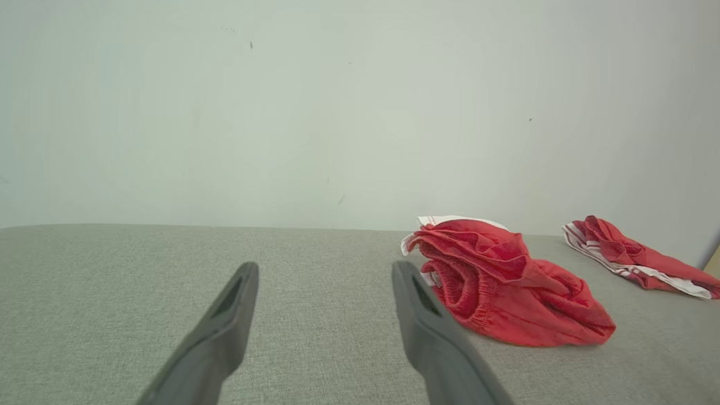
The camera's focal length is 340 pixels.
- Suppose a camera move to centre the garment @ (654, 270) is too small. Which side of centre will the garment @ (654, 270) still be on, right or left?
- Right.
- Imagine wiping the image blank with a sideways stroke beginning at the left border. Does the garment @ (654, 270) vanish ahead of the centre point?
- No.
